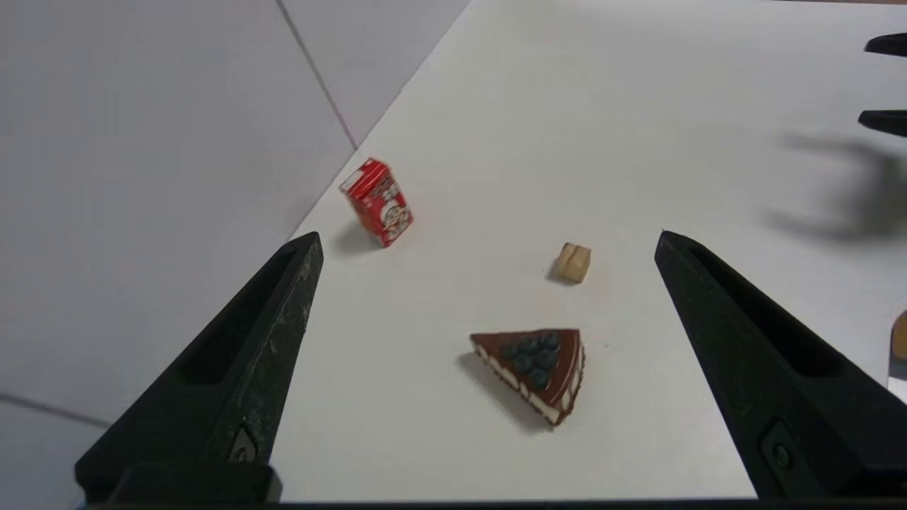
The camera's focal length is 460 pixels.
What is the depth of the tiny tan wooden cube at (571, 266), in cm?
42.3
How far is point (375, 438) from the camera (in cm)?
40.1
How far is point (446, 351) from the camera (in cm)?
43.0
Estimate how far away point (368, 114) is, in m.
0.618
